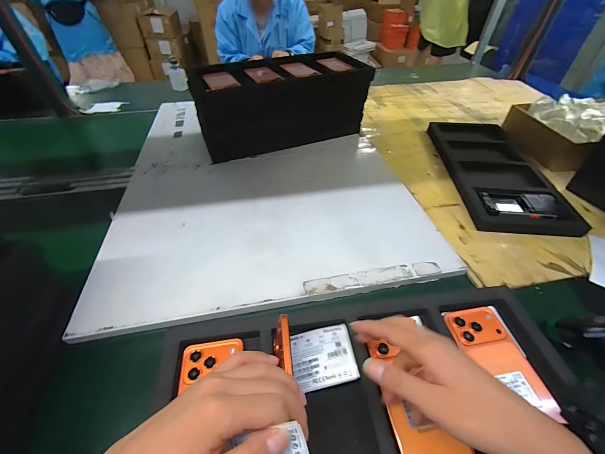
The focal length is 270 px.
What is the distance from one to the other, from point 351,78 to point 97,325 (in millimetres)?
818

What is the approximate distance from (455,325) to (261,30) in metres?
1.491

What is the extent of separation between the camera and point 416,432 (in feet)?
0.955

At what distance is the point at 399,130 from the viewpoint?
0.933 meters

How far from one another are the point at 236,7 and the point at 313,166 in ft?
3.502

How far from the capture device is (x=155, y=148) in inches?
31.96

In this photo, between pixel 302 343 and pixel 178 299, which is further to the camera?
pixel 178 299

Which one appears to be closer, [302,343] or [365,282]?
[302,343]

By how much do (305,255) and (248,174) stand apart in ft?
1.107

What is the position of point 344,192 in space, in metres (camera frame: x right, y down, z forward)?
(0.104, -0.087, 0.678)

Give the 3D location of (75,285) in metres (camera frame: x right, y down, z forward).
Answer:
(-0.389, 0.101, 0.467)

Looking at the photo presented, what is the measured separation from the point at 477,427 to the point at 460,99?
50.07 inches

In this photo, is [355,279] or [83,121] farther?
[83,121]

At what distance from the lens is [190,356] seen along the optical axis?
34.0 cm

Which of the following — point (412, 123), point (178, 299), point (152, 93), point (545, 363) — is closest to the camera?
point (545, 363)

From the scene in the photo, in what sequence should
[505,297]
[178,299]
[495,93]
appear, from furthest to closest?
1. [495,93]
2. [178,299]
3. [505,297]

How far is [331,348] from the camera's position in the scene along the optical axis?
13.29 inches

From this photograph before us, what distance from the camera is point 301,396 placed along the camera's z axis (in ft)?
0.819

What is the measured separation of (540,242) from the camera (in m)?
0.583

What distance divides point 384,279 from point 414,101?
0.908 m

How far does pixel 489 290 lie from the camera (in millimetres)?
403

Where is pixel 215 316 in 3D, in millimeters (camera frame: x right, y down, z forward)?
(-140, 144, 439)

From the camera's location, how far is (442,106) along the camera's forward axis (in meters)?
1.071
